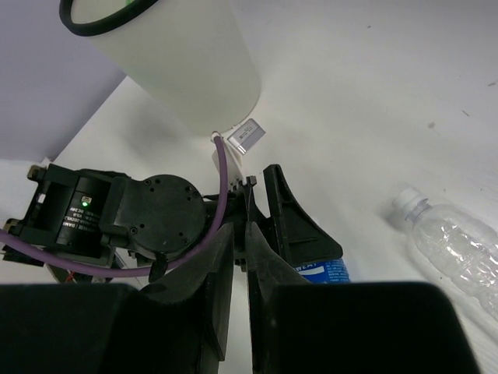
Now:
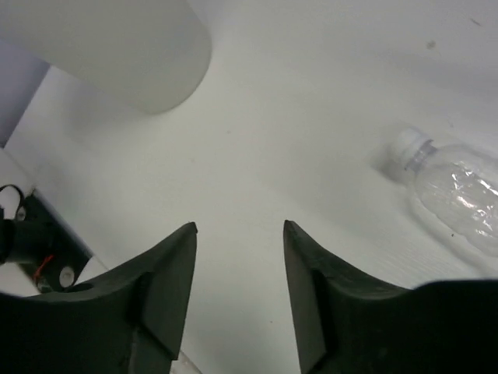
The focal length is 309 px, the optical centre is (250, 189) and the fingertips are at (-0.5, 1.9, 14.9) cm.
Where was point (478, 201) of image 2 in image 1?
[461, 251]
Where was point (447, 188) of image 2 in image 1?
[438, 238]
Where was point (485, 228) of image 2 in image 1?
[467, 273]
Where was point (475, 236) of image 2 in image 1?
[459, 279]
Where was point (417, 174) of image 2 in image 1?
[414, 224]
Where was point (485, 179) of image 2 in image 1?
[468, 234]
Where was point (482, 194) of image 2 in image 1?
[464, 245]
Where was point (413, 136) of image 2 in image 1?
[413, 194]
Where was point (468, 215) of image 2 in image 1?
[453, 261]
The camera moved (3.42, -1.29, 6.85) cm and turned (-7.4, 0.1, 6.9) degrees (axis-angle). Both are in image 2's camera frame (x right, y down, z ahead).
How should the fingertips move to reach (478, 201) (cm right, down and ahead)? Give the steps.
In image 1: (461, 251)
Lens distortion: small
With the camera's turn undone = (461, 251) rotated by (7.4, -0.1, -6.9) degrees = (461, 185)
Disparity in x = 461 − 478 = -17 px
Pixels from centre = 461 − 250 = 211 px
Depth = (focal length × move right − pixels from centre × move ahead) / disparity = (309 × 3.42 − 211 × 6.85) / (-17) = (1056.78 − 1445.35) / (-17) = -388.57 / (-17) = 22.9 cm
Right of the camera ≈ 17.2 cm
Down from the camera ≈ 0.9 cm
From the fingertips = (right, down, depth) − fingertips = (17.2, 0.9, 22.9) − (-0.5, 1.9, 14.9) = (17.7, -1.0, 8.0) cm
Would closing now pinch that exact spot? no
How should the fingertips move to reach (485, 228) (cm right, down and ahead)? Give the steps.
In image 1: (467, 273)
Lens distortion: small
With the camera's turn undone = (467, 273) rotated by (7.4, -0.1, -6.9) degrees = (468, 206)
Disparity in y = 206 − 228 = -22 px
Pixels from centre = 206 − 189 = 17 px
Depth = (focal length × move down − pixels from centre × move ahead) / disparity = (309 × (-1.29) − 17 × 6.85) / (-22) = (-398.61 − 116.45) / (-22) = -515.06 / (-22) = 23.4 cm
Right of the camera ≈ 18.1 cm
Down from the camera ≈ 3.0 cm
From the fingertips = (right, down, depth) − fingertips = (18.1, 3.0, 23.4) − (-0.5, 1.9, 14.9) = (18.6, 1.1, 8.5) cm
Would closing now pinch that exact spot? no
